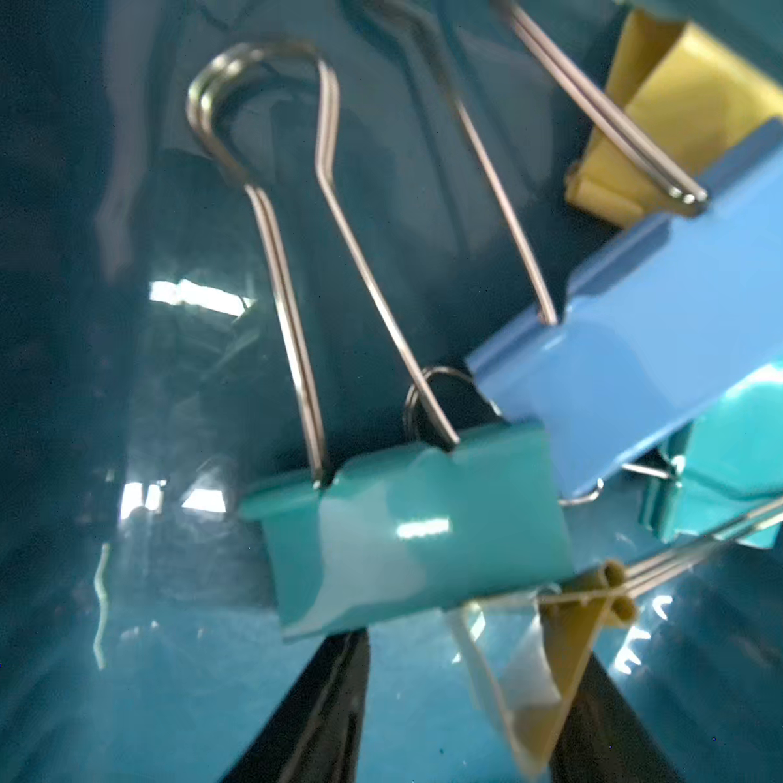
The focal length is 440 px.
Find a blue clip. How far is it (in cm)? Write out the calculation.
Location: (696, 297)
Edge pixels: (626, 231), (739, 380)
Size in pixels = √((739 − 626)² + (380 − 231)²) = 187 px
True size ≈ 3.1 cm
Distance = focal length × true size ÷ size in pixels = 440 × 3.1 ÷ 187 = 7.3 cm
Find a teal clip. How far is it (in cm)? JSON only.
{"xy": [430, 528], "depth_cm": 7.6}
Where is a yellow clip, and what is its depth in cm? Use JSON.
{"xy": [696, 96], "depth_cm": 6.5}
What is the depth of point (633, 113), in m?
0.07
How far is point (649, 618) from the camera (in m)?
0.13
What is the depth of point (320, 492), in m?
0.07
